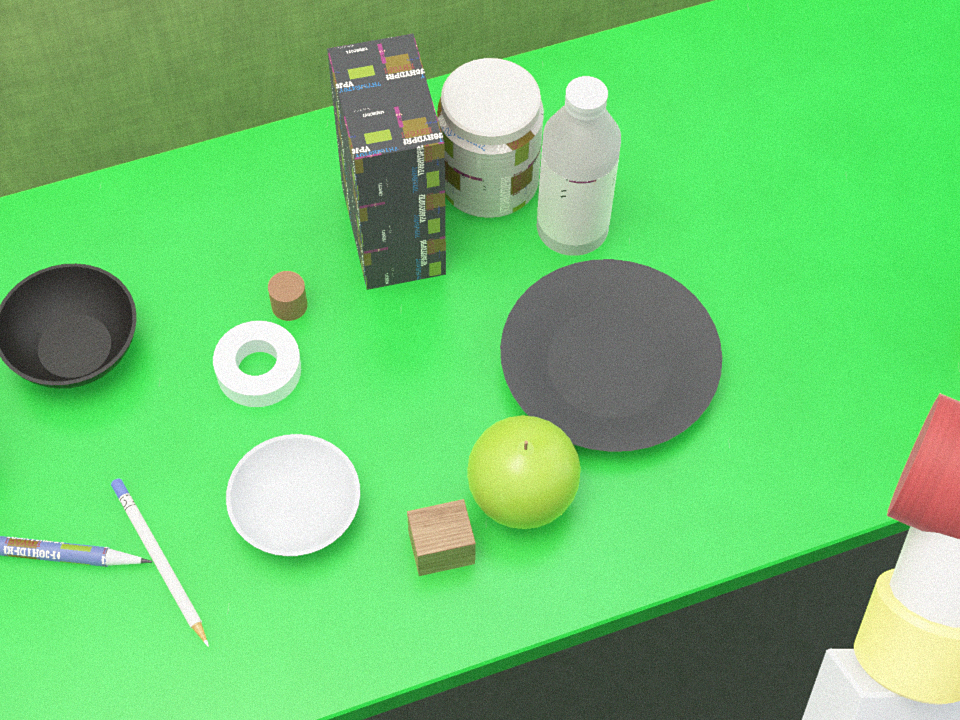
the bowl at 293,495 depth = 1.18 m.
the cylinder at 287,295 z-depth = 1.24 m.
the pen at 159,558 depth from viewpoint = 1.15 m.
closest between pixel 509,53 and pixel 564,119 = Pixel 564,119.
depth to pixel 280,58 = 1.59 m.
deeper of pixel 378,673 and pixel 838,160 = Pixel 838,160.
